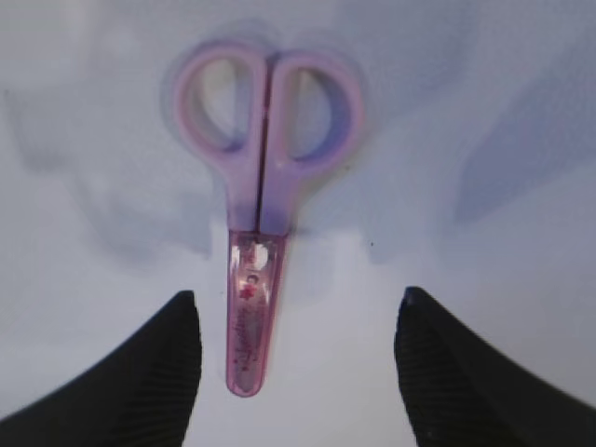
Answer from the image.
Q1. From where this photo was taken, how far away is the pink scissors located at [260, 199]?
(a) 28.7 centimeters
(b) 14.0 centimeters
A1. b

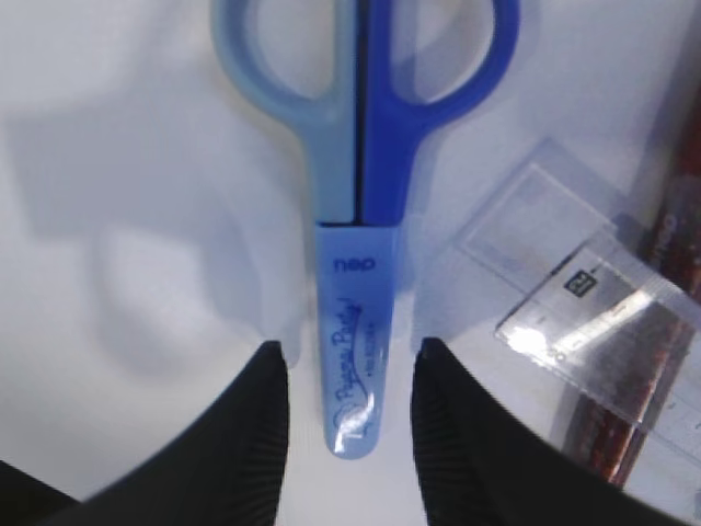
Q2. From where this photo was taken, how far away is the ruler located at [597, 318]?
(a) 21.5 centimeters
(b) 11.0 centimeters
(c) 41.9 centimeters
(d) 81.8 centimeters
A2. b

